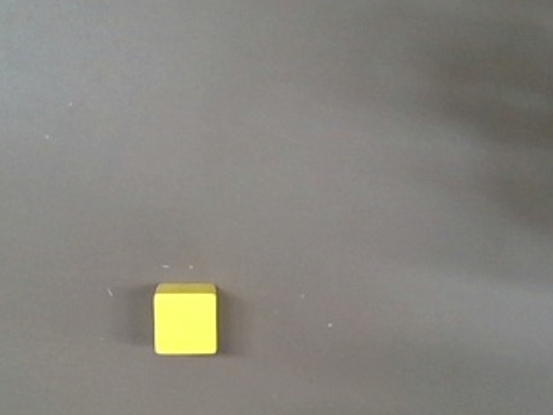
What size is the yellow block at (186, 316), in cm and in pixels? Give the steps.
Actual span ≈ 5.6 cm
Endpoints: (186, 283), (186, 354)
Span in pixels = 354 - 283 = 71 px
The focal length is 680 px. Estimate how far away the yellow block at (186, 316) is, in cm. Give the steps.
Depth = focal length × actual span / span in pixels = 680 × 5.6 / 71 = 53.6 cm
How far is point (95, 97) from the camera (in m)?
0.57
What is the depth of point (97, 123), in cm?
57.5
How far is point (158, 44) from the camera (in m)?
0.57
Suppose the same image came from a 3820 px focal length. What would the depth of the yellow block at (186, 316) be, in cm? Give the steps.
Depth = focal length × actual span / span in pixels = 3820 × 5.6 / 71 = 301.3 cm
